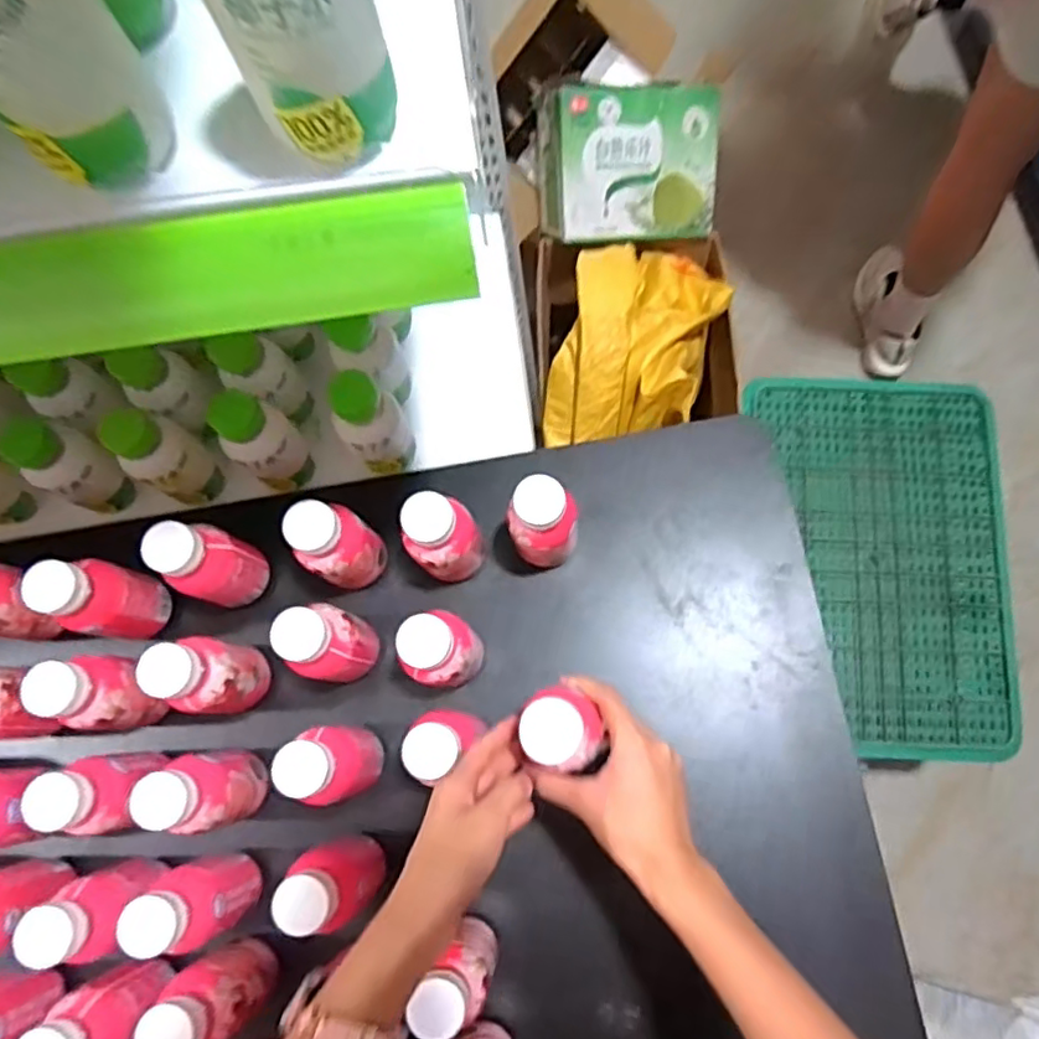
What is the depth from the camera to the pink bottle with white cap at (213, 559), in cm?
59.1
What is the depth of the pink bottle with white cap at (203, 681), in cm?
57.2
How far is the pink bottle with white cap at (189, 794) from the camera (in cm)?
55.4
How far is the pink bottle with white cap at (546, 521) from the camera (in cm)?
60.9
